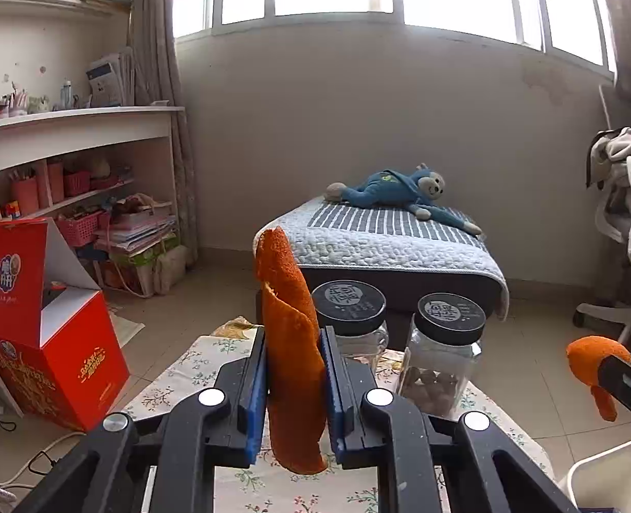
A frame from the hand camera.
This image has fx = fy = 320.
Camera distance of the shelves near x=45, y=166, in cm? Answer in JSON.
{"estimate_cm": 75.6}
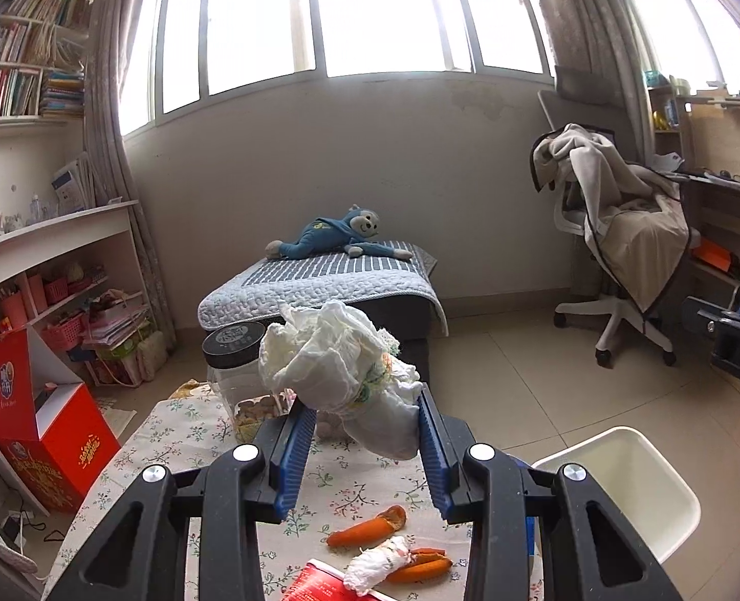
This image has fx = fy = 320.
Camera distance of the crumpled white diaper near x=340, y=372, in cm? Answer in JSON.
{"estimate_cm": 9.8}
